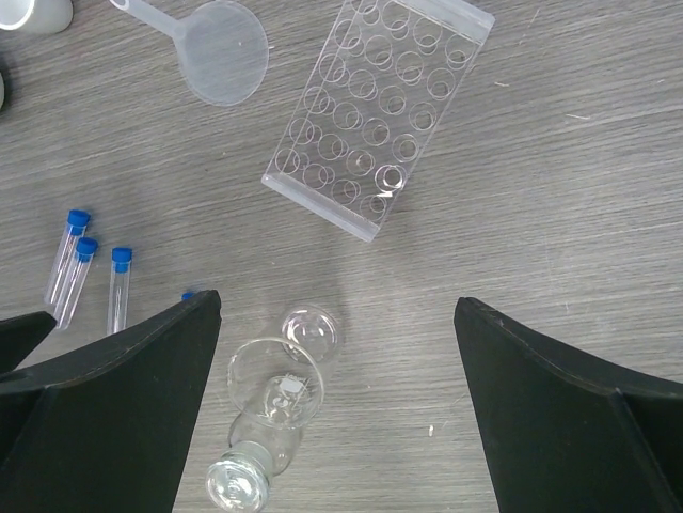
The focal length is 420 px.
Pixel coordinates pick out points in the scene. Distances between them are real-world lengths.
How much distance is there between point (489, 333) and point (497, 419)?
0.073 ft

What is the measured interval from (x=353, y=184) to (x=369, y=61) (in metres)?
0.07

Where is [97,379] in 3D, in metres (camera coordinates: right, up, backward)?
(-0.046, -0.023, -0.077)

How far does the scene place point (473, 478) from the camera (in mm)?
300

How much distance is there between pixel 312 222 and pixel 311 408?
119 millimetres

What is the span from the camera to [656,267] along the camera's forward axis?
24.7 cm

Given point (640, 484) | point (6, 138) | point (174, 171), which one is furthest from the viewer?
point (6, 138)

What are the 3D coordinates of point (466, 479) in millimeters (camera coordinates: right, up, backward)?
(90, -162, -301)

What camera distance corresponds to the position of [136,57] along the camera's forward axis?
11.14 inches

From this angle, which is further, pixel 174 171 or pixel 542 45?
pixel 174 171

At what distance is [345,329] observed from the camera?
0.29 metres

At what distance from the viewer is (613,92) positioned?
0.764 feet

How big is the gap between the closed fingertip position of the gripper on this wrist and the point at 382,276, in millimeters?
136

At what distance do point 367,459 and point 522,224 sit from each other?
203mm

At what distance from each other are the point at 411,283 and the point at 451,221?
0.05 m

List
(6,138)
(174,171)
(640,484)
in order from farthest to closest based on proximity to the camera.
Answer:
(6,138) > (174,171) > (640,484)

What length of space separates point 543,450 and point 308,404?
18.4cm

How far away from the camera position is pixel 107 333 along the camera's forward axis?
13.23 inches

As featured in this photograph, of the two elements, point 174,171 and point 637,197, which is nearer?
point 637,197

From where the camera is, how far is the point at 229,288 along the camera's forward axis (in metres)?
0.31

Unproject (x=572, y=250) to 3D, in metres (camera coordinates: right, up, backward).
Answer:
(0.141, 0.003, -0.255)

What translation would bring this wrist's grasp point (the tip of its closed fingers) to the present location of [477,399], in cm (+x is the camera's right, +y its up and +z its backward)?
(4.3, -2.5, 2.4)

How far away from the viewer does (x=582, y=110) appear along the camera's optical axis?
0.24m

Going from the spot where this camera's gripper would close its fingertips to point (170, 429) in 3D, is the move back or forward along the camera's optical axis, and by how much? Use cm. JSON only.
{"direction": "back", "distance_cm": 4.0}

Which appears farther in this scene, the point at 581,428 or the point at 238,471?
the point at 238,471

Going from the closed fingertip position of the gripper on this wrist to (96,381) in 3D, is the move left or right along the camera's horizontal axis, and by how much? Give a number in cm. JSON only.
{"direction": "left", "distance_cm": 4.3}

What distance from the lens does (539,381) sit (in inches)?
3.43
